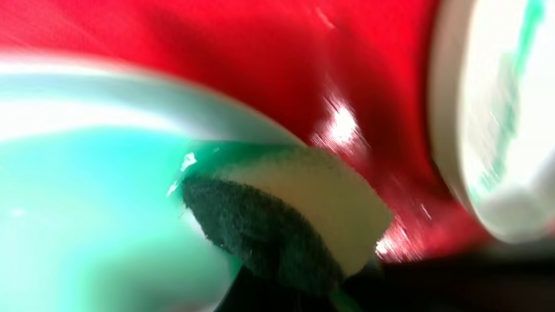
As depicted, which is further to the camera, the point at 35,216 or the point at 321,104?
the point at 321,104

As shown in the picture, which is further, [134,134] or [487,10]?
[487,10]

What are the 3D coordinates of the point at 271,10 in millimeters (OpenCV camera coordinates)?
(-2, -46, 93)

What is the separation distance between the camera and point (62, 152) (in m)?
0.070

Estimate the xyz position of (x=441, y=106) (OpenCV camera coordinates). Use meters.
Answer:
(0.070, -0.021, 0.124)

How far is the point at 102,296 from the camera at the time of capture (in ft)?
0.284

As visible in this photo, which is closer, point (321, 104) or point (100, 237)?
point (100, 237)

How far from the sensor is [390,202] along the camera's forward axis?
132 millimetres

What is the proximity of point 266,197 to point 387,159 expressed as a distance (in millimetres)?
71

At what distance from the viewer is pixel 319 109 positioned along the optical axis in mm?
107

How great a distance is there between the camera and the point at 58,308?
8.1 cm

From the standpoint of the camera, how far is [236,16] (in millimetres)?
89

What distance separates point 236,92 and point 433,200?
0.372 ft

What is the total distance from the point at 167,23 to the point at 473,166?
15.1 cm

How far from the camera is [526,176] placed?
0.175m

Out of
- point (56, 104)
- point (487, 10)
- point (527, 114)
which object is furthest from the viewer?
point (527, 114)

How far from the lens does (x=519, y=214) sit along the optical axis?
168mm

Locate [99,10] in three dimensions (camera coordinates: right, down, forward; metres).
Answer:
(-0.044, -0.036, 0.074)

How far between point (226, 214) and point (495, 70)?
0.450ft

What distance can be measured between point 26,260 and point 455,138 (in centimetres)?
15.5

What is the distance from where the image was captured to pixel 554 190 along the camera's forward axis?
0.180 meters

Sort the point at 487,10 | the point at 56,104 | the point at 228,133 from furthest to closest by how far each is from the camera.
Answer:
the point at 487,10
the point at 228,133
the point at 56,104
